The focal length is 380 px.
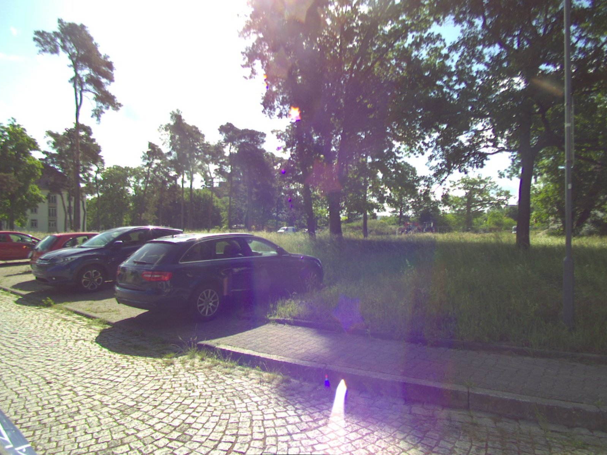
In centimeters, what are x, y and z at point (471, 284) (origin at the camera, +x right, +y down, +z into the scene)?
(270, 88, 617)

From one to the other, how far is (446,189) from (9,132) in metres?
67.3

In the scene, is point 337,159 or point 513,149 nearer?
point 513,149

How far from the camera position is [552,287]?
5.70 metres

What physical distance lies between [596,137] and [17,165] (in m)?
72.8

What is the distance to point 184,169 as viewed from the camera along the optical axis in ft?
200

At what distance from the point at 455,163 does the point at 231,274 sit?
17.3 metres

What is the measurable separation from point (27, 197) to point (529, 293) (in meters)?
72.9

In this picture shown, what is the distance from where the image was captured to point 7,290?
31.8 feet

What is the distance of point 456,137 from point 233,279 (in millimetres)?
12821

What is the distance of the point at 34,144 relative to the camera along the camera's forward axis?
62180 mm

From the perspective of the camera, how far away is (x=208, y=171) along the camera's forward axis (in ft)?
225

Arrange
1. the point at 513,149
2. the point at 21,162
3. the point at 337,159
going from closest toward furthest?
1. the point at 513,149
2. the point at 337,159
3. the point at 21,162

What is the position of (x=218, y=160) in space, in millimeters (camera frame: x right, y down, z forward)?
(-15664, -12130, 69611)

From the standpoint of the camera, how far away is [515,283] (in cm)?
628

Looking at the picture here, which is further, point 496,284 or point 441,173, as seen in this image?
point 441,173

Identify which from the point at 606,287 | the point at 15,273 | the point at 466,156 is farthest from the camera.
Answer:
the point at 466,156

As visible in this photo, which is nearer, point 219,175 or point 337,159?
point 337,159

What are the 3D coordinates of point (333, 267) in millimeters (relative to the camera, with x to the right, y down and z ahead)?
(834, 1082, 10661)

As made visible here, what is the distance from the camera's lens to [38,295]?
866 centimetres

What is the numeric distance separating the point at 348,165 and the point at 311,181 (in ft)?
22.5

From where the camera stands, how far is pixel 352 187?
3078 cm

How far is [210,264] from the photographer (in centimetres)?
639
